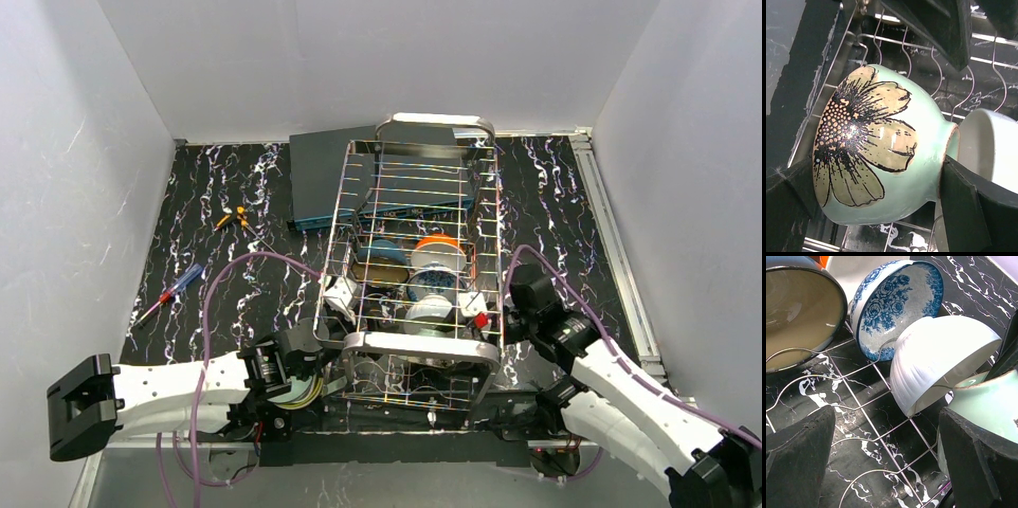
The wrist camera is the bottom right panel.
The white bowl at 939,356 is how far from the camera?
Approx. 18.2 cm
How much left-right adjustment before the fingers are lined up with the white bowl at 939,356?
Right by 4.2 cm
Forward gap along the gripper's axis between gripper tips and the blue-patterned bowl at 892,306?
Approx. 17.9 cm
